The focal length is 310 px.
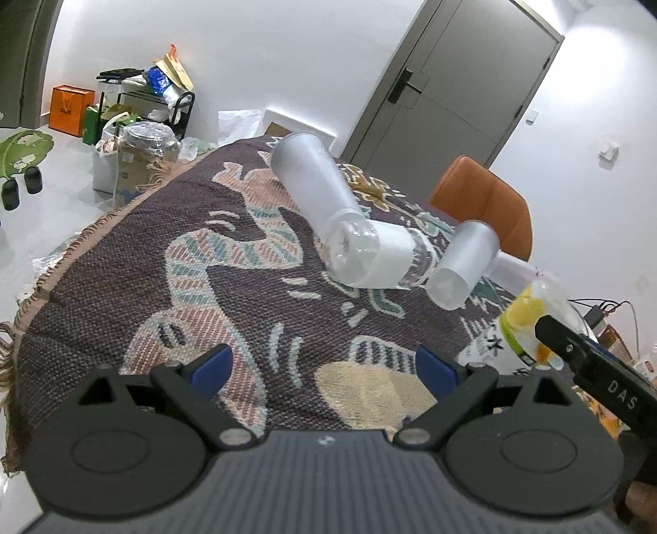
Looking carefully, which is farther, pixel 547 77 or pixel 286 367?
pixel 547 77

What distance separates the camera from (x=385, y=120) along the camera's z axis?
156.3 cm

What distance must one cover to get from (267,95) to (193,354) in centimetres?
172.6

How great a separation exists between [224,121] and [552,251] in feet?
5.55

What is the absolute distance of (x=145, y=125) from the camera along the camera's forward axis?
40.91 inches

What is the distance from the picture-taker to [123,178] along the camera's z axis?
1065 millimetres

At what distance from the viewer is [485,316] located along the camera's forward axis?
0.38m

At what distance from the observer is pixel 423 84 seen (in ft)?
4.62

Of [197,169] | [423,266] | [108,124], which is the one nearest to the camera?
[423,266]

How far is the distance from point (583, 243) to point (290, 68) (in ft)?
5.45

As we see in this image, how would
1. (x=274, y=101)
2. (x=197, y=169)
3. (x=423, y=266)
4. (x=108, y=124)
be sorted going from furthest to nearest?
(x=274, y=101), (x=108, y=124), (x=197, y=169), (x=423, y=266)

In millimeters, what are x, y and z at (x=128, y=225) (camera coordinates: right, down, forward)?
(-172, -43, 224)

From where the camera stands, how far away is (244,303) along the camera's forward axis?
8.77 inches

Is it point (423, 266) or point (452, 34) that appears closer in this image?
point (423, 266)

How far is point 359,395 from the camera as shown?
0.20 m

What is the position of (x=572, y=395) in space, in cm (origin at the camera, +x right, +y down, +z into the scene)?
(7.3, 3.6, 6.3)

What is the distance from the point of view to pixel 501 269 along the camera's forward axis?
478 mm

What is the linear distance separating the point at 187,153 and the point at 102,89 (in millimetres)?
885

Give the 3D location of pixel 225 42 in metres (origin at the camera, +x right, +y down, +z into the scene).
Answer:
(-0.569, -1.322, 1.292)

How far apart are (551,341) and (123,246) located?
1.020 feet

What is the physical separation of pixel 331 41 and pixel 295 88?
0.35 meters

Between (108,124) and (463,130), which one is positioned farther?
(463,130)

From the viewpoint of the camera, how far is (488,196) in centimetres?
89.4
